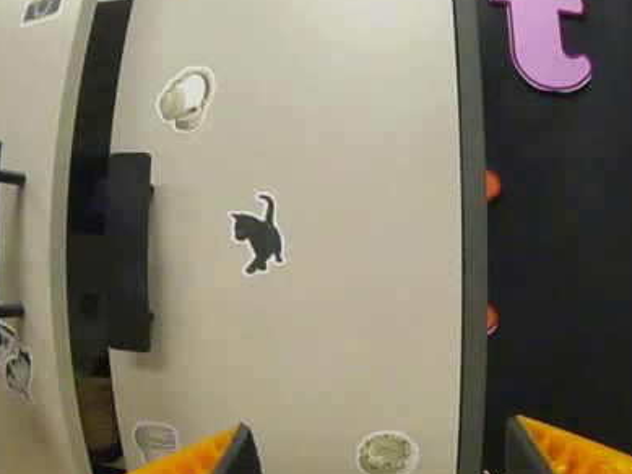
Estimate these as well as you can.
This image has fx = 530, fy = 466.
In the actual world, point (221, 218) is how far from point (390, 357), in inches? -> 6.1 inches.
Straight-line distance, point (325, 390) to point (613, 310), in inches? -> 23.4 inches.
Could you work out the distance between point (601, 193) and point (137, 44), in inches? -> 28.1 inches.
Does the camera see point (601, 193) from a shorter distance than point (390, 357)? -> No.
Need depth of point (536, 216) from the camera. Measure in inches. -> 29.9 inches.
